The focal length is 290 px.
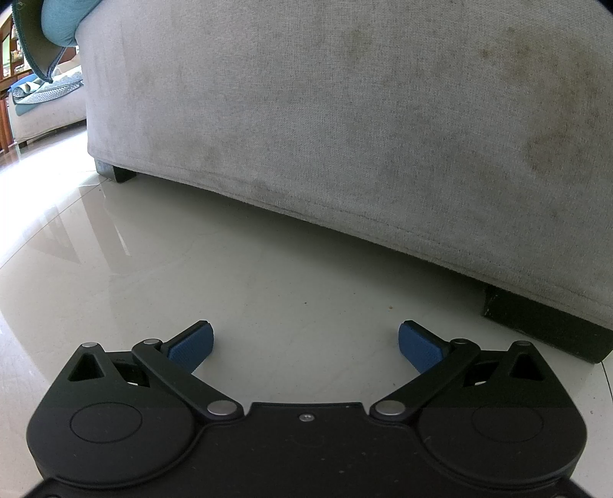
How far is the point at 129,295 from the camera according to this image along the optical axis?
0.18 m

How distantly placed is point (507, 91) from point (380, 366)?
5.75 inches

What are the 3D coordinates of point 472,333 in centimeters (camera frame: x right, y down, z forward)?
(10.4, 4.9, 15.3)

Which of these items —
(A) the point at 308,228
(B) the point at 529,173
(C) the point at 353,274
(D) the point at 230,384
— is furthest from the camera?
(A) the point at 308,228

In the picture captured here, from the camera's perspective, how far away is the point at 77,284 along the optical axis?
0.605 feet

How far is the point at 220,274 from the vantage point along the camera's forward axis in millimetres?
194

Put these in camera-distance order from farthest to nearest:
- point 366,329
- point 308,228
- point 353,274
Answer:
point 308,228 → point 353,274 → point 366,329

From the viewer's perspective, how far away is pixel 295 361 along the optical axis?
0.470 ft

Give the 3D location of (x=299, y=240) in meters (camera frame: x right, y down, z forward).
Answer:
(-0.006, -0.011, 0.223)

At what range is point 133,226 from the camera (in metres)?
0.24

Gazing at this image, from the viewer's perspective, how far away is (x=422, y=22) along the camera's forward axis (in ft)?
0.28

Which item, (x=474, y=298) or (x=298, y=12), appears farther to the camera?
(x=474, y=298)

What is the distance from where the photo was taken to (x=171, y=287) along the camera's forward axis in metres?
0.18

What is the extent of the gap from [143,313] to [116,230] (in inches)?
5.10

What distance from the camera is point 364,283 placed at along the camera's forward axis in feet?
0.62

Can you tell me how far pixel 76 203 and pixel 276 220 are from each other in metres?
0.30

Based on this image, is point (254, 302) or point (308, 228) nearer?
point (254, 302)

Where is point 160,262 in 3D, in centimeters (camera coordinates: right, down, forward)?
(-11.5, 0.6, 20.4)

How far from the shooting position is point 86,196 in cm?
31.1

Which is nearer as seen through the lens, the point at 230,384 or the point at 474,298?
the point at 230,384

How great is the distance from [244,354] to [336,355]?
0.05 meters

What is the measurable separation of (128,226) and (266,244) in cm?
15.0

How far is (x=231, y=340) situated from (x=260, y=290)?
0.04 meters
